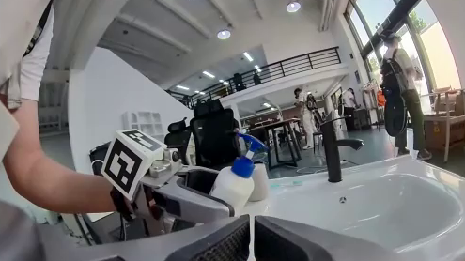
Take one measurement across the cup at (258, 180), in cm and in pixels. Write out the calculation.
True size ~ 11.1 cm
Endpoints: (258, 163), (258, 201)
Size in the image = 201 - 163 = 38 px
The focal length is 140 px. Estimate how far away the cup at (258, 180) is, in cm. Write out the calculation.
Distance = focal length * true size / size in the image = 140 * 11.1 / 38 = 40.9 cm
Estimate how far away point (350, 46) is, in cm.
402.6
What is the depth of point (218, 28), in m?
5.835
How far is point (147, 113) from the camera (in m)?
3.315
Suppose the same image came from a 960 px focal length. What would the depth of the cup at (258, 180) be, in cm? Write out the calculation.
Distance = focal length * true size / size in the image = 960 * 11.1 / 38 = 280.4 cm
